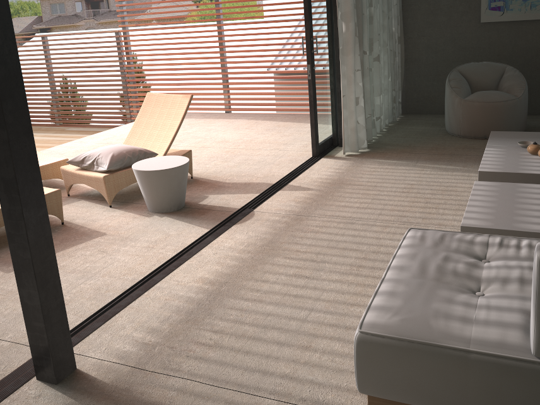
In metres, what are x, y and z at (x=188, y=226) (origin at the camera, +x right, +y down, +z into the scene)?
(-0.62, 0.18, 4.33)

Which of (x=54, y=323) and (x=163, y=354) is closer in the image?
(x=54, y=323)

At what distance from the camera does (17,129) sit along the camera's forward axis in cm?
223

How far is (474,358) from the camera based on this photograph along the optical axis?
1.91m

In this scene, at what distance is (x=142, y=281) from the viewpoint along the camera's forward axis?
137 inches

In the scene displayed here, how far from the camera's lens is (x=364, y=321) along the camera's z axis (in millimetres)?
2134

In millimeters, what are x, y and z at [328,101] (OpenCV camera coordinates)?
(671, -1145, 6263)

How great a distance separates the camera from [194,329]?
289 cm

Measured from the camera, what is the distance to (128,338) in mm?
2868

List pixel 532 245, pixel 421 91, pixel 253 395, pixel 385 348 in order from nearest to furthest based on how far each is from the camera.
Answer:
pixel 385 348 < pixel 253 395 < pixel 532 245 < pixel 421 91

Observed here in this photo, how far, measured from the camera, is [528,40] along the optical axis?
22.7 ft

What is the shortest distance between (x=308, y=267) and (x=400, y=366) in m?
1.46

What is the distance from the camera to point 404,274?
241cm

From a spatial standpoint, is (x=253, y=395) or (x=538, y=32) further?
(x=538, y=32)

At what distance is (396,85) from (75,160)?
4.29 metres

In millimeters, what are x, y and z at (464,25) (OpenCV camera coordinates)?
(2587, -2348, 7171)

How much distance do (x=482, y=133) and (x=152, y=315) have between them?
4.50 meters

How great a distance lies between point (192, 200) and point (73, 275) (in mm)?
1489

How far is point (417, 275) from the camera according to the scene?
7.81 ft

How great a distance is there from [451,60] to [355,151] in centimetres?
252

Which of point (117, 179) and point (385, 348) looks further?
point (117, 179)

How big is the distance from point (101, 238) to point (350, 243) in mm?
1870

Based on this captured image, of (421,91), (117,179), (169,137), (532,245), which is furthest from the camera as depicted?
(421,91)
